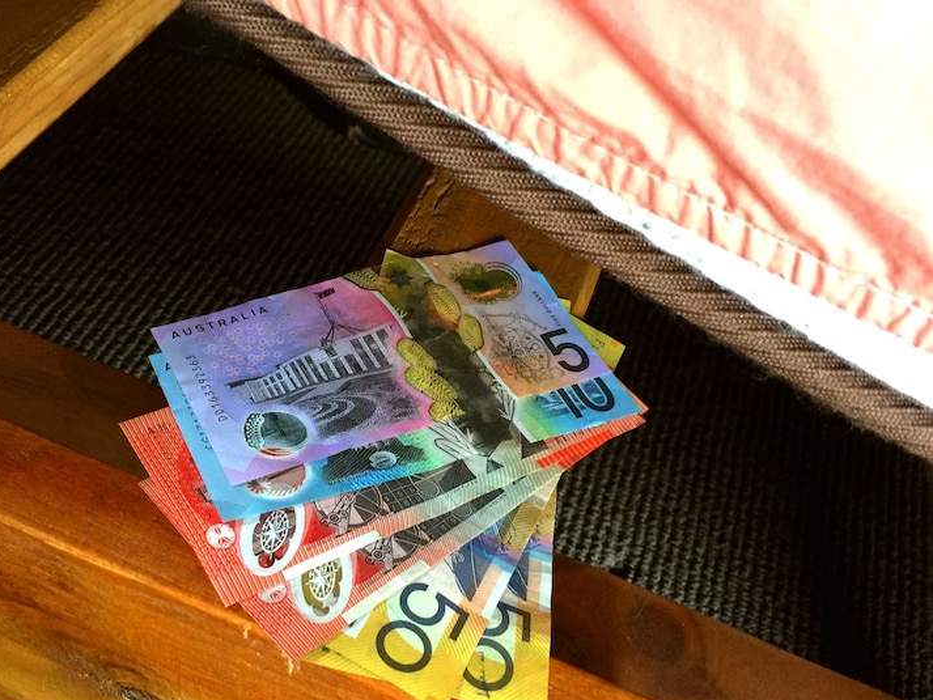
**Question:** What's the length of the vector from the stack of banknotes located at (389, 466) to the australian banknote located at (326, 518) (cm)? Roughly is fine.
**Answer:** around 3 cm

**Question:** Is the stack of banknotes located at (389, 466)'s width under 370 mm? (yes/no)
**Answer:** yes

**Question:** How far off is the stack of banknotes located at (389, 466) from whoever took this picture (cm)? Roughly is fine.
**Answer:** around 47 cm

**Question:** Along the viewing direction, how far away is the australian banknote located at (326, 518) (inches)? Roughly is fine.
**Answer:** around 18 in

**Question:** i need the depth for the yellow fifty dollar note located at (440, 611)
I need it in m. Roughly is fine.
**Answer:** around 0.44 m

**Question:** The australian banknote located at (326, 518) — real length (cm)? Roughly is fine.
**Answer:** around 15 cm

